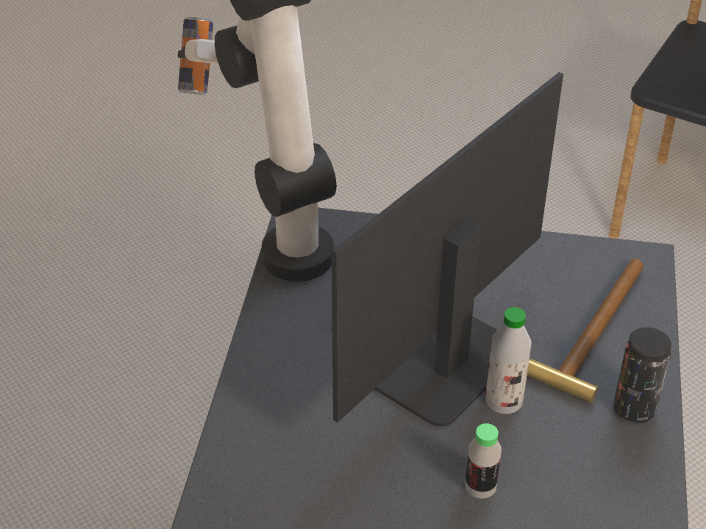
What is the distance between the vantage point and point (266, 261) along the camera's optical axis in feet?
6.773

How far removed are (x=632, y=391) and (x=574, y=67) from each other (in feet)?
7.500

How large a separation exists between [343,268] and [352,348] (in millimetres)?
159

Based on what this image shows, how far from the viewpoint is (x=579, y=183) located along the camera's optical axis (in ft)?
11.410

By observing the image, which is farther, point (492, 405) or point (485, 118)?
point (485, 118)

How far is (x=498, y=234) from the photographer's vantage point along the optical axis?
73.43 inches

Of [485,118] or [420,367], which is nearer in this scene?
[420,367]

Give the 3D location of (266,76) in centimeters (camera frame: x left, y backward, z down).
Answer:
(13.0, -186.0, -28.2)

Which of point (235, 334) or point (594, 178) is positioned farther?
point (594, 178)

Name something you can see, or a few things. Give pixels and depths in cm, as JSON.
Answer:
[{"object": "hammer", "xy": [586, 342], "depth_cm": 192.7}, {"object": "jar", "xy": [642, 375], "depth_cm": 176.1}]

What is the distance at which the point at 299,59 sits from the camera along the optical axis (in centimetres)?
186.0

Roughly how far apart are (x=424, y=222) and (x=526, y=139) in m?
0.245

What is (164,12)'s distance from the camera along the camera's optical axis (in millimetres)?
4149

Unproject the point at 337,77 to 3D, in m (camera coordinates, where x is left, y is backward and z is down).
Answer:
(0.049, -3.864, -0.584)

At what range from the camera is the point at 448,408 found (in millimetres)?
1844

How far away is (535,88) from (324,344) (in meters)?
2.078

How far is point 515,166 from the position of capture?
5.921 ft

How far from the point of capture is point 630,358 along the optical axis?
1.760 metres
